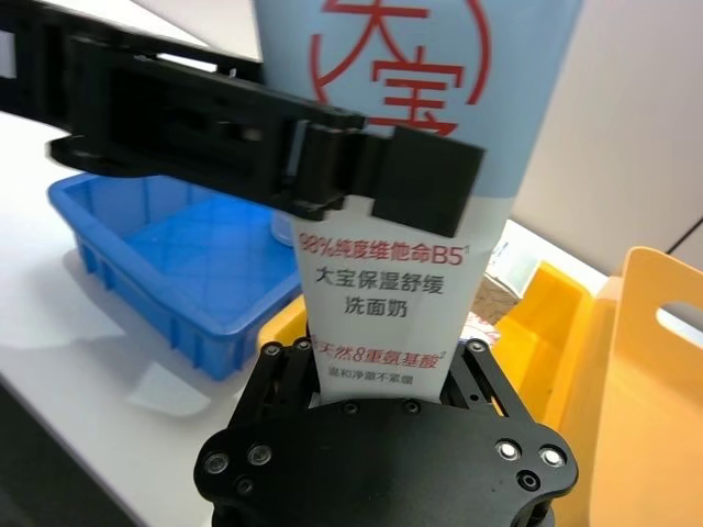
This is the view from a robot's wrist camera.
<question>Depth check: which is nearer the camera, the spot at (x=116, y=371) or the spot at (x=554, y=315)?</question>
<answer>The spot at (x=116, y=371).</answer>
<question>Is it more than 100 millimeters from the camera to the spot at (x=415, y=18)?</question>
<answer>No.</answer>
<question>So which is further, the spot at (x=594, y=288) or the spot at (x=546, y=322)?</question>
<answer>The spot at (x=594, y=288).</answer>
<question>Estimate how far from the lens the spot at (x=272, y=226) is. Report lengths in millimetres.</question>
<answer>About 419 millimeters.</answer>
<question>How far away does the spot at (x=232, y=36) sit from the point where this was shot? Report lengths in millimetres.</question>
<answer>About 674 millimeters.</answer>
